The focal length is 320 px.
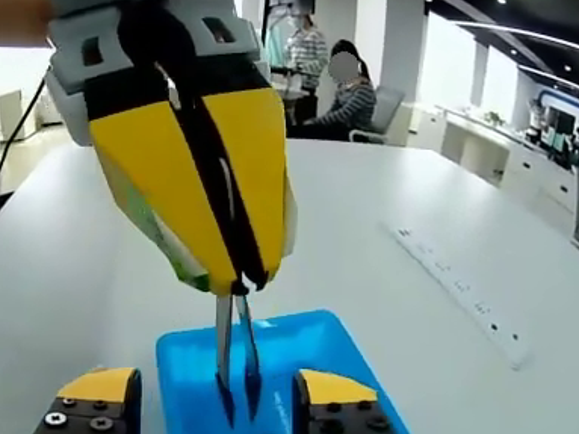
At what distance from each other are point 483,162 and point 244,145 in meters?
3.535

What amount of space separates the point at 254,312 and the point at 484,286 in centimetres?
31.2

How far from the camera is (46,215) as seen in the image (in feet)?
1.144

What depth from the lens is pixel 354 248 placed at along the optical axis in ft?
1.308

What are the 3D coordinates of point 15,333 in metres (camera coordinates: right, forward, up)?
(-0.224, 0.181, -0.100)

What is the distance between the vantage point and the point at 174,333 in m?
0.173

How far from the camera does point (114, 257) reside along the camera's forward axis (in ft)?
0.996

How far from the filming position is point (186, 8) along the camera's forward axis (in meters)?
0.105

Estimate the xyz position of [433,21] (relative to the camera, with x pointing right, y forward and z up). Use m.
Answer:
(2.543, 4.167, 3.132)

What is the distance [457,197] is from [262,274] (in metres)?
0.723

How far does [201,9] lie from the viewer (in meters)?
0.106

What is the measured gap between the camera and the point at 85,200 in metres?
0.402

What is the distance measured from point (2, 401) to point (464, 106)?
242.52 inches

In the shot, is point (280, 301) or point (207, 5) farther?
point (280, 301)

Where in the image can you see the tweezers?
(224, 356)

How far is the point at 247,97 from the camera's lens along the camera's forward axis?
8.0cm

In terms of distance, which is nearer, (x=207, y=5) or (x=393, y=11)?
(x=207, y=5)

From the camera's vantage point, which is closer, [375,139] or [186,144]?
[186,144]
